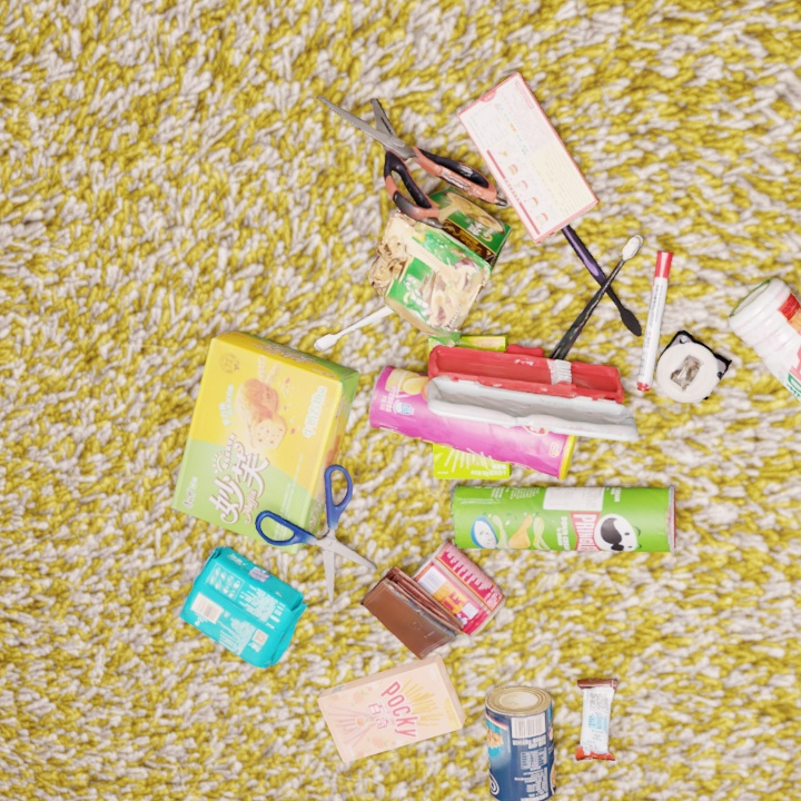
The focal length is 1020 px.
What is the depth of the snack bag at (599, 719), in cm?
113.3
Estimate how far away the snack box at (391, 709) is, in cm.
118.4
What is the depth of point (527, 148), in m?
1.030
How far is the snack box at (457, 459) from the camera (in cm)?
110.5
